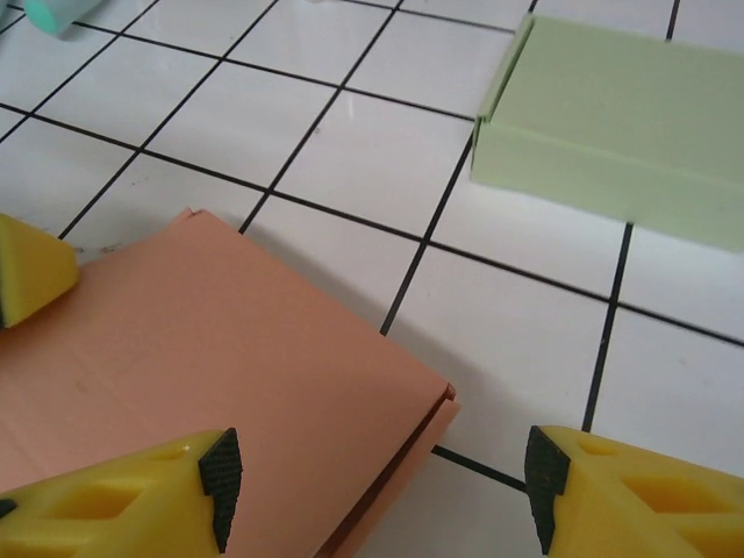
Question: Of the two upright gridlines in a rule-of-thirds overlay, which one, right or left, is closer to the green box at <616, 124>?
Answer: right

Question: After the wrist spins the camera 180 degrees about its viewing axis, where does the salmon paper box at <184, 334> appear, left or right?
Answer: right

Question: Pulling the green box at <616, 124> toward the side edge of the photo it's closest to: right or left?
Answer: right

Question: Poking the salmon paper box at <184, 334> so it moves away from the image's vertical centre line: left or right side?
Answer: right

